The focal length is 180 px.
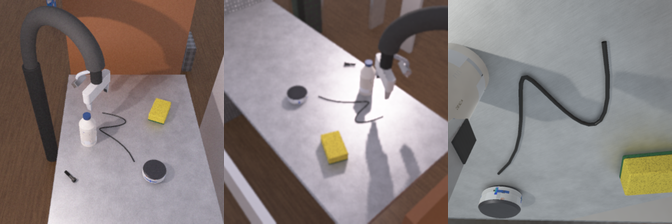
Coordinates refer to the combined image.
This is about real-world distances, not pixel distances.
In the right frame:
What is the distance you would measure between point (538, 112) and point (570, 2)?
13.2 centimetres

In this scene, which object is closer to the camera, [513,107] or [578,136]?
[513,107]

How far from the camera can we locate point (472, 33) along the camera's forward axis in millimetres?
172

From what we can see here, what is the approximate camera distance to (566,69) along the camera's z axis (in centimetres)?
20.0

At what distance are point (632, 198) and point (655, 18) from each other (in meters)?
0.384

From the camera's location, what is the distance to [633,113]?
0.246 m

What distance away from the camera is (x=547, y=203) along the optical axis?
0.422 metres

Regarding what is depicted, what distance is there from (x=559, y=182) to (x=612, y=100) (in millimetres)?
213

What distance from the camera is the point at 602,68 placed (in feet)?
0.659

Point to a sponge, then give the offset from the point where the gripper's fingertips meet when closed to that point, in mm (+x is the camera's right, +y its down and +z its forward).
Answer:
(654,173), offset (136, 84, 181)

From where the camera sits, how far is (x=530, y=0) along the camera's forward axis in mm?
156

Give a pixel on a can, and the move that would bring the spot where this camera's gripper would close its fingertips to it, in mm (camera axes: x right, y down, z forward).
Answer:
(500, 201), offset (-121, 160, 240)

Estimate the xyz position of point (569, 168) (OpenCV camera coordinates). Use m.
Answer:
(0.018, 0.103, 0.328)

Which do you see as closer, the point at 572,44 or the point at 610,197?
the point at 572,44

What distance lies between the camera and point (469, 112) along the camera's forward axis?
0.506 ft

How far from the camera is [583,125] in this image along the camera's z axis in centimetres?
25.8

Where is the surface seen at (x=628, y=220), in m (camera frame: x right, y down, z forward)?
(0.216, 0.339, 0.567)

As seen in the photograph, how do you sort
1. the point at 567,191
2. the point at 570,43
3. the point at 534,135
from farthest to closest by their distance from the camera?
the point at 567,191 → the point at 534,135 → the point at 570,43

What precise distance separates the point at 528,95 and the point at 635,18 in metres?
0.139
